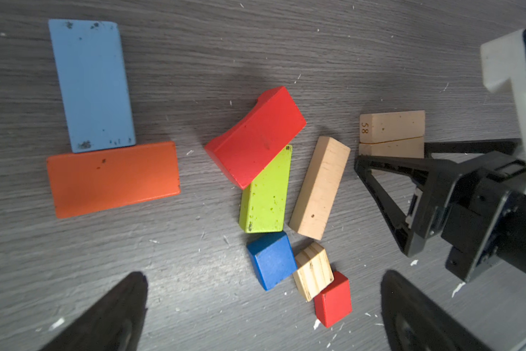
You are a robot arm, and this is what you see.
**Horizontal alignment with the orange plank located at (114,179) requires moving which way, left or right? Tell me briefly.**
Left for the orange plank located at (114,179).

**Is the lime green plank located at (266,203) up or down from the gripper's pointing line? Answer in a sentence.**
You'd move down.

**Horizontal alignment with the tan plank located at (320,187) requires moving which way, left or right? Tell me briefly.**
Right for the tan plank located at (320,187).

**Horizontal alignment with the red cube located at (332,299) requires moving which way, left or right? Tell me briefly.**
Right for the red cube located at (332,299).

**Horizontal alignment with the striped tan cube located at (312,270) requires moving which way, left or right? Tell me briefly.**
Right for the striped tan cube located at (312,270).

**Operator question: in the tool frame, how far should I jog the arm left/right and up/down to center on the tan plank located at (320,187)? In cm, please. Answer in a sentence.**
To line the gripper up with the tan plank located at (320,187) in its own frame, it should move 4.9 cm right and 2.4 cm down.

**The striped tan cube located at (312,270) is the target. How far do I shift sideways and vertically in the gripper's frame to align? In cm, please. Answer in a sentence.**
Shift 4.3 cm right and 8.2 cm down.

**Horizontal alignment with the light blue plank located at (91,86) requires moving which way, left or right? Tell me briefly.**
Left for the light blue plank located at (91,86).

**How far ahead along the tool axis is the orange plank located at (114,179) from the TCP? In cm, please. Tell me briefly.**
The orange plank located at (114,179): 4.8 cm.

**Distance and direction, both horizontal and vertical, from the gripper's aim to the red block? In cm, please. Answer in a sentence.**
Go 0.1 cm left and 2.7 cm up.

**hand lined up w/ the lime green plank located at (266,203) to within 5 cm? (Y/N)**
Y

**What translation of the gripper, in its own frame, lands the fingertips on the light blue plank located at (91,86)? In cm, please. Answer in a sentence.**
You'd move 8.5 cm left, 5.9 cm up and 6.2 cm forward.

